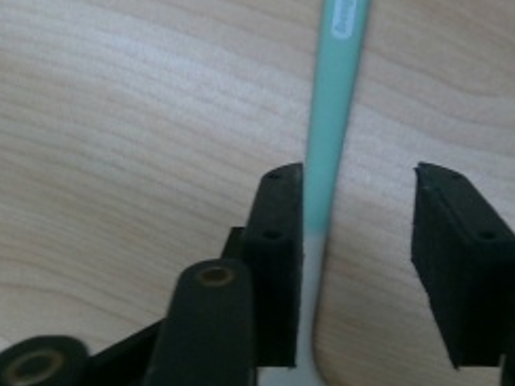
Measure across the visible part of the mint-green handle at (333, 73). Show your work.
Real span ≈ 1.3 cm
Edges: (317, 71), (354, 77)
Span in pixels = √((354 − 317)² + (77 − 71)²) = 37 px
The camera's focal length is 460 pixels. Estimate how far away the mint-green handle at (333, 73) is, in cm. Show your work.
Distance from the camera = focal length × real span / span in pixels = 460 × 1.3 / 37 = 16.2 cm
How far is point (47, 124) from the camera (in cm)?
15.6
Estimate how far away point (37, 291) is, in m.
0.151
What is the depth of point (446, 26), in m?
0.161
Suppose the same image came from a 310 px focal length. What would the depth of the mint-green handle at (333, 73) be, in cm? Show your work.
Distance from the camera = focal length × real span / span in pixels = 310 × 1.3 / 37 = 10.9 cm
